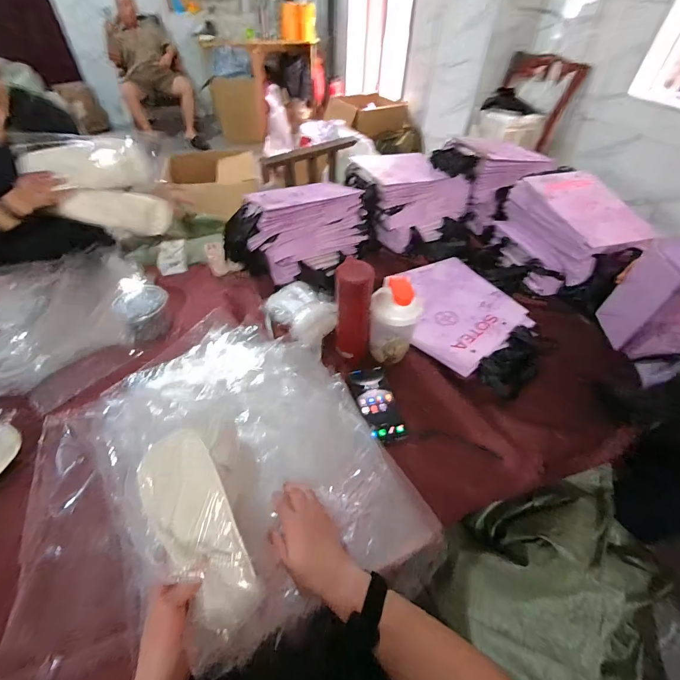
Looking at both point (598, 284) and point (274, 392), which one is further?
point (598, 284)

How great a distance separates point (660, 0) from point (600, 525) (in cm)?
220.2

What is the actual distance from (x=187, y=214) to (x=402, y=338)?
3.086 ft

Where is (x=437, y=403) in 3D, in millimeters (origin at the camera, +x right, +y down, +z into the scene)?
(191, 123, 678)

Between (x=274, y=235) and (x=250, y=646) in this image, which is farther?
(x=274, y=235)

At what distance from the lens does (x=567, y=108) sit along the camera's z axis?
2.02 metres

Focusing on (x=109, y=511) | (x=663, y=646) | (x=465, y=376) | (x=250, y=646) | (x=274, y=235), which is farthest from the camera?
(x=663, y=646)

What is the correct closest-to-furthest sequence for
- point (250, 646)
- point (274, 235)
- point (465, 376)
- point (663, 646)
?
1. point (250, 646)
2. point (465, 376)
3. point (274, 235)
4. point (663, 646)

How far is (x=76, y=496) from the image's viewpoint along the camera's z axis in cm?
52.0

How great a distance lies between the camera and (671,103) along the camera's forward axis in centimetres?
171.9

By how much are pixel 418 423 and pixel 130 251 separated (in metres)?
0.99

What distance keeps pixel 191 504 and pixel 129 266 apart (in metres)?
0.81

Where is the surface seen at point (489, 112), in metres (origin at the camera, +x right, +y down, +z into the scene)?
(0.830, -1.270, 1.899)

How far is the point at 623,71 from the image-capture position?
5.760 feet

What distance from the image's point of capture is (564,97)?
5.920 feet

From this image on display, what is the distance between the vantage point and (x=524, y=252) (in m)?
0.95

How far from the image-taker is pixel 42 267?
91.8cm

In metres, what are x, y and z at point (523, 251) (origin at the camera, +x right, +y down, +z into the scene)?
(0.506, -0.247, 0.951)

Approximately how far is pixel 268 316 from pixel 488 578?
94.0 centimetres

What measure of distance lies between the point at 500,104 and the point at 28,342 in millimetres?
2336

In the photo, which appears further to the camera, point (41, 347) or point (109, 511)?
point (41, 347)

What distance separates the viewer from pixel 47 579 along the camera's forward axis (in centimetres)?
46.4

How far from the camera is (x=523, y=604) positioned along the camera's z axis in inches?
37.57
